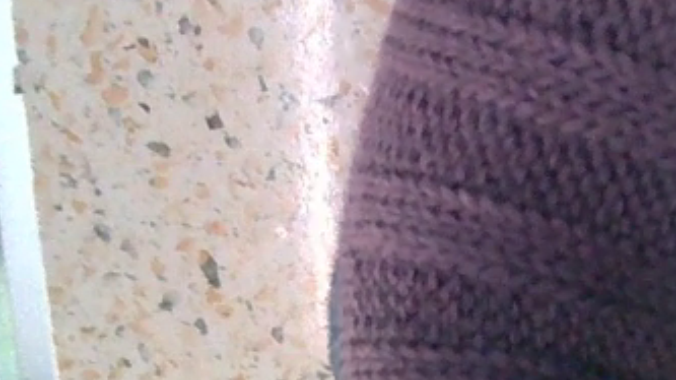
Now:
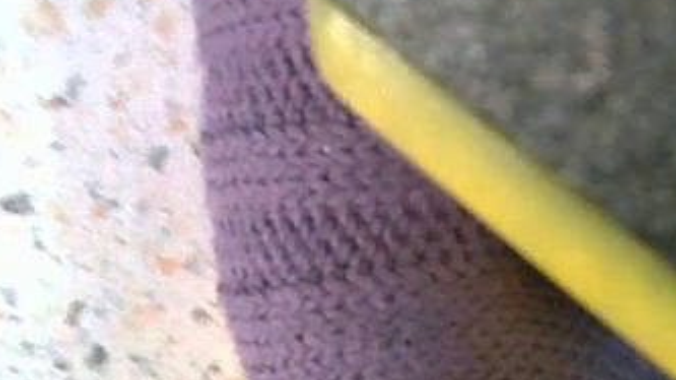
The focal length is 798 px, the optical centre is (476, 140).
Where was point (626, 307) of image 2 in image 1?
moved
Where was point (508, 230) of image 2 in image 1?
moved
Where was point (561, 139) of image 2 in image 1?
moved
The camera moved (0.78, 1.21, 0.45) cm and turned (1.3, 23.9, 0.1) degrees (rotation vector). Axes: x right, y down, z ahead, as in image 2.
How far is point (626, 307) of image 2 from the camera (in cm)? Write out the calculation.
In image 1: it moved, so can't triangulate
Depth by eye ≈ 3.1 cm
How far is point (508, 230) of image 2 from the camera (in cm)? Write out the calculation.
In image 1: it moved, so can't triangulate
Depth by eye ≈ 3.3 cm
